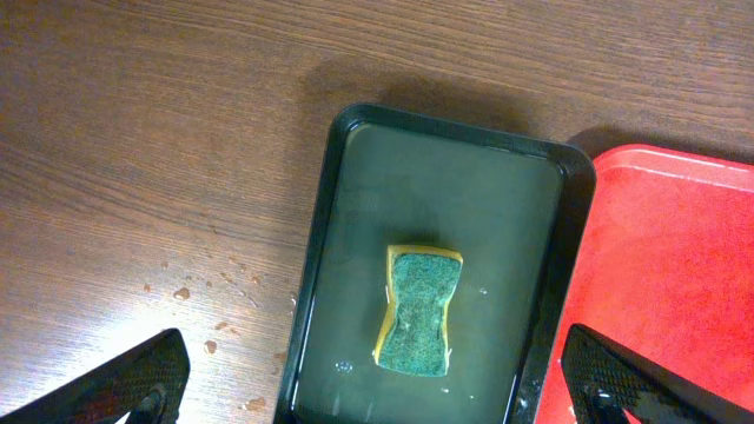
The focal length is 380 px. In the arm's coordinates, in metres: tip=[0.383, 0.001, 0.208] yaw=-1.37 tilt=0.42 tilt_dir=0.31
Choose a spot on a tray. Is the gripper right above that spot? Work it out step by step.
Tray: pixel (438, 183)
Spot straight below the gripper: (390, 248)
Error right in the image: about 0.038 m
Error up in the image: about 0.050 m
Image right, in the arm's axes = (cos(yaw), sin(yaw)) = (cos(-1.37), sin(-1.37)) = (0.199, -0.980)
Image up, in the arm's axes = (-sin(yaw), cos(yaw)) = (0.980, 0.199)
Move = error right * image right + error up * image up = 0.038 * (0.199, -0.980) + 0.050 * (0.980, 0.199) = (0.057, -0.027) m
New position = tip + move = (0.383, 0.001) + (0.057, -0.027) = (0.440, -0.026) m
Length of the move = sqrt(0.057^2 + (-0.027)^2) = 0.063 m
Lined up (within 0.02 m)? 0.063 >= 0.02, so no
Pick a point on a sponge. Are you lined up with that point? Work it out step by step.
Sponge: pixel (412, 352)
Spot straight below the gripper: (390, 248)
Error right in the image: about 0.019 m
Error up in the image: about -0.078 m
Image right, in the arm's axes = (cos(yaw), sin(yaw)) = (cos(-1.37), sin(-1.37)) = (0.199, -0.980)
Image up, in the arm's axes = (-sin(yaw), cos(yaw)) = (0.980, 0.199)
Move = error right * image right + error up * image up = 0.019 * (0.199, -0.980) + (-0.078) * (0.980, 0.199) = (-0.073, -0.034) m
New position = tip + move = (0.383, 0.001) + (-0.073, -0.034) = (0.310, -0.033) m
Length of the move = sqrt((-0.073)^2 + (-0.034)^2) = 0.081 m
Lined up (within 0.02 m)? 0.081 >= 0.02, so no
